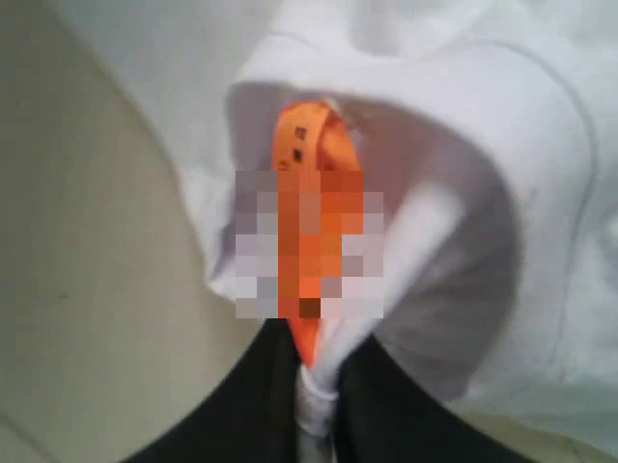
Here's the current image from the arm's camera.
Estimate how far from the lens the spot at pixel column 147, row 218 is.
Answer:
Close to 26.0cm.
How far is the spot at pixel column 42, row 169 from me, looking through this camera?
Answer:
Roughly 29.1cm.
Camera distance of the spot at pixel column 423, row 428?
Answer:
Around 6.5cm.
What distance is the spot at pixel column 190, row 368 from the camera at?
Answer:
28.0cm from the camera.
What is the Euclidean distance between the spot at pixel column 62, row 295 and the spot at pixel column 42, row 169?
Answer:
Best guess: 8.9cm.
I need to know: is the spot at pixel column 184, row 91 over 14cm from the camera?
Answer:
yes
